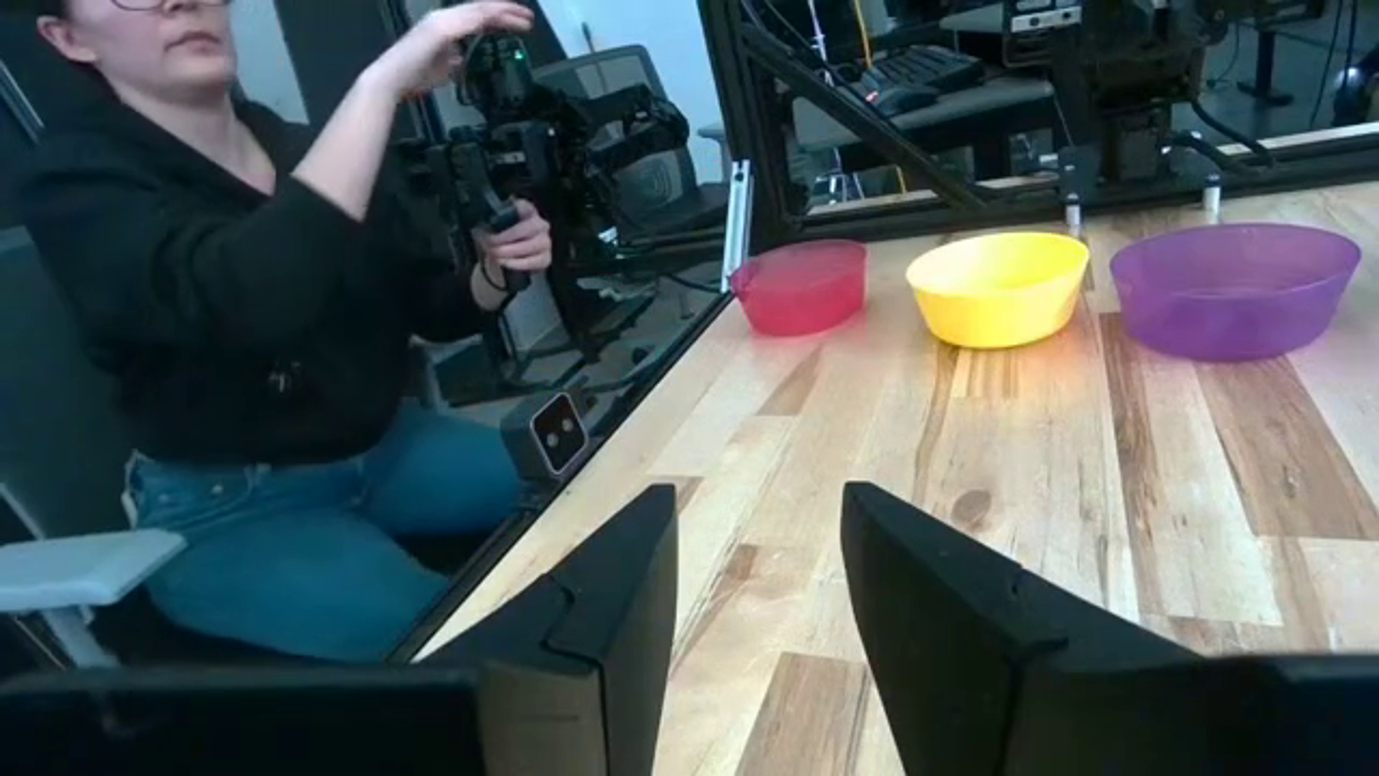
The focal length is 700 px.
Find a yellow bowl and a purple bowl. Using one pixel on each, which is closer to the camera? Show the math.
Yellow bowl: at (1018, 292), depth ≈ 44.4 cm
Purple bowl: at (1203, 320), depth ≈ 39.3 cm
Comparison: 39.3 < 44.4
Closer to the camera: purple bowl
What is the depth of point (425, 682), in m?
0.034
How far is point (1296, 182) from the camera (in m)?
0.600
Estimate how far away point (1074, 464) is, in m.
0.355
